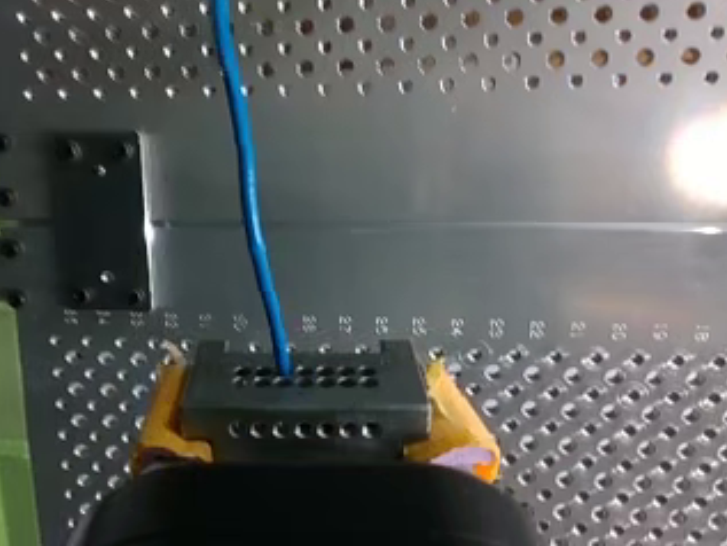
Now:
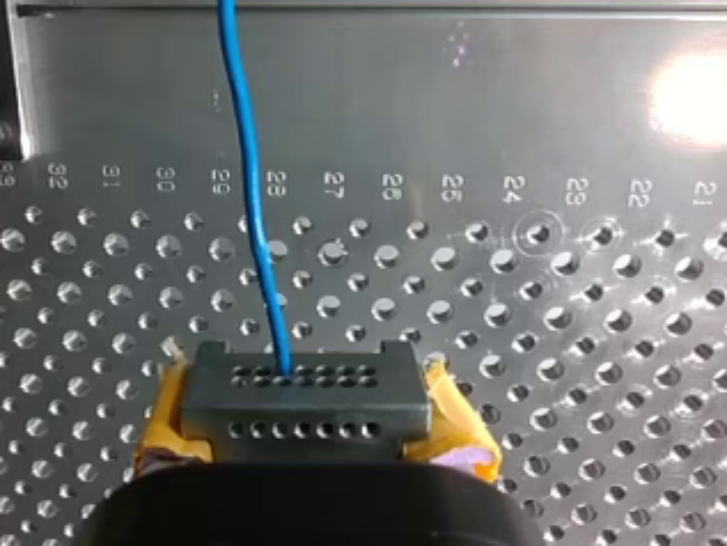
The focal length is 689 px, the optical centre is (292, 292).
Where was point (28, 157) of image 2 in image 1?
[154, 308]
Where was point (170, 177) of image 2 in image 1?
[242, 321]
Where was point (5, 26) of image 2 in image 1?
[144, 233]
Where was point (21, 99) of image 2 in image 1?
[151, 275]
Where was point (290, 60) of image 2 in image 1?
[317, 252]
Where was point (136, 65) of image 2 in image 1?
[222, 254]
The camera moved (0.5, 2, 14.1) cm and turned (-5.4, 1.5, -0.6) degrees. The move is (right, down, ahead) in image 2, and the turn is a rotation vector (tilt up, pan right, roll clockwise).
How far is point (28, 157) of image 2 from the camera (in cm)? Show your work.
Same point in image 1: (154, 308)
Lens distortion: small
With the camera's turn undone = (154, 308) rotated by (5.4, -1.5, 0.6) degrees = (135, 241)
Disparity in x = 135 − 28 = 107 px
Pixels from centre = 135 − 292 = -157 px
Depth = (focal length × move right − pixels from centre × move ahead) / disparity = (689 × 0.5 − (-157) × 14.1) / 107 = (344.5 − (-2213.7)) / 107 = 2558.2 / 107 = 23.9 cm
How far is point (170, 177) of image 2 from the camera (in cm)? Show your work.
Same point in image 1: (242, 321)
Lens distortion: small
With the camera's turn undone = (242, 321) rotated by (5.4, -1.5, 0.6) degrees = (224, 255)
Disparity in y = 255 − 177 = 78 px
Pixels from centre = 255 − 292 = -37 px
Depth = (focal length × move down − pixels from centre × move ahead) / disparity = (689 × 2 − (-37) × 14.1) / 78 = (1378 − (-521.7)) / 78 = 1899.7 / 78 = 24.4 cm
